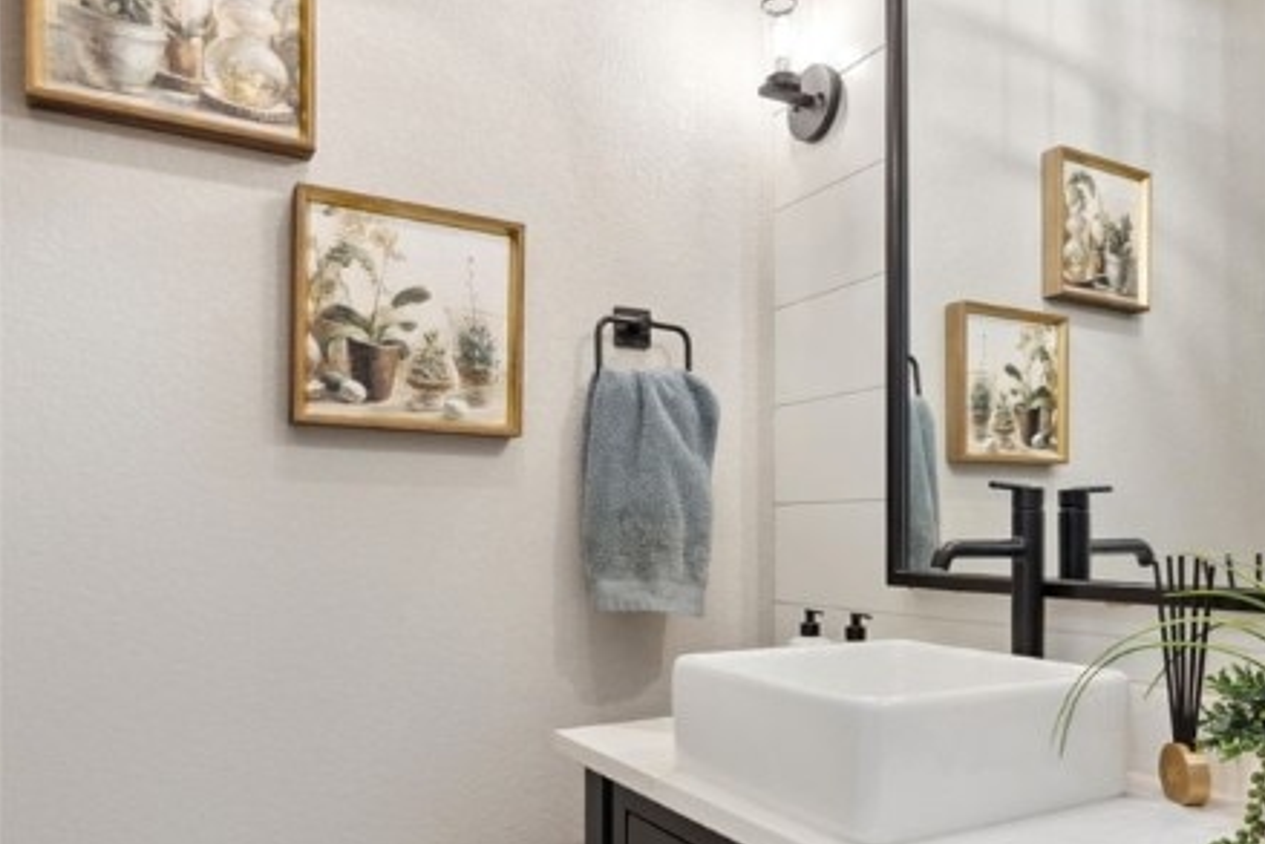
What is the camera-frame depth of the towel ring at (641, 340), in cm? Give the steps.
Edge pixels: (592, 337), (692, 340)
Actual size parallel to the image plane ≈ 18.1 cm
Apparent size = √((692 − 592)² + (340 − 337)²) = 100 px
Focal length ≈ 1040 px
Distance = focal length × actual size ÷ apparent size = 1040 × 18.1 ÷ 100 = 188.2 cm
